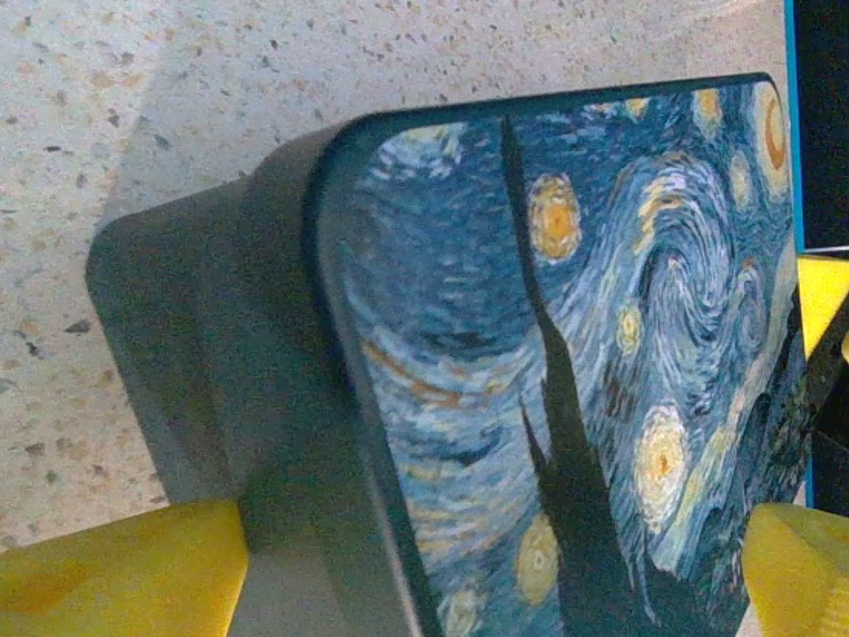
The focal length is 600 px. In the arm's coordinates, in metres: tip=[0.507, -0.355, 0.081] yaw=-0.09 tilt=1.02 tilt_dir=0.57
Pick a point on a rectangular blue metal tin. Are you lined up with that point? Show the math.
Rectangular blue metal tin: pixel (609, 372)
Going straight down, the gripper lands at: (493, 531)
Error right in the image ≈ 0.014 m
Error up in the image ≈ 0.024 m
Image right, in the arm's axes = (cos(yaw), sin(yaw)) = (cos(-0.09), sin(-0.09)) = (0.996, -0.090)
Image up, in the arm's axes = (-sin(yaw), cos(yaw)) = (0.090, 0.996)
Move = error right · image right + error up · image up = 0.014 · (0.996, -0.090) + 0.024 · (0.090, 0.996) = (0.016, 0.023) m
Goal = tip + move = (0.507, -0.355) + (0.016, 0.023) = (0.523, -0.332) m
Distance to move = √(0.016² + 0.023²) = 0.028 m
Lined up (within 0.02 m)? 0.028 ≥ 0.02, so no
